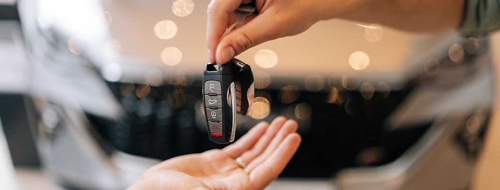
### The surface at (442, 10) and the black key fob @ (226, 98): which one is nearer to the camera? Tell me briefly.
It's the black key fob @ (226, 98).

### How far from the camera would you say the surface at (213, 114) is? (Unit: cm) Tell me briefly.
Somewhere near 52.8cm.

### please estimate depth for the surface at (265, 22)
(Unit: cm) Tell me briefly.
Maybe 50.9cm.

